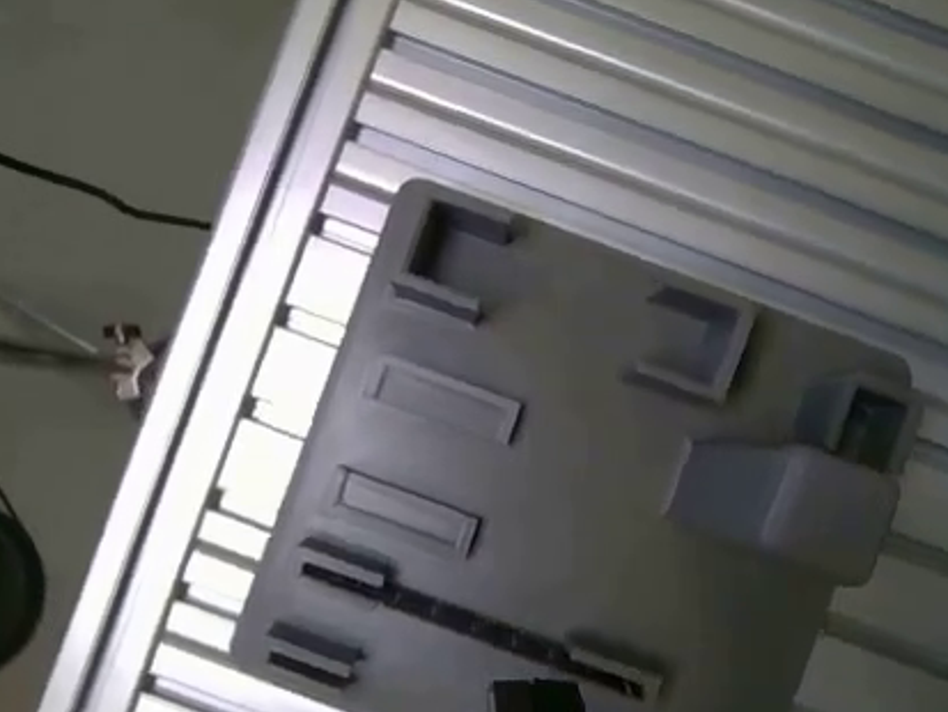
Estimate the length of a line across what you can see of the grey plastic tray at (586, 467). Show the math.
Physical size ~ 21.5 cm
Opposite edges: (314, 418), (825, 607)
Size in pixels = sqrt((825 - 314)**2 + (607 - 418)**2) = 545 px
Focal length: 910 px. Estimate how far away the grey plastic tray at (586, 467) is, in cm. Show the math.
Distance = focal length * physical size / size in pixels = 910 * 21.5 / 545 = 35.9 cm
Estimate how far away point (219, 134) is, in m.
1.15
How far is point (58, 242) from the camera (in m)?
1.16
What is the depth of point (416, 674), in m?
0.36
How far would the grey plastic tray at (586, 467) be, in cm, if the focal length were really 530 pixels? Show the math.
Distance = focal length * physical size / size in pixels = 530 * 21.5 / 545 = 20.9 cm
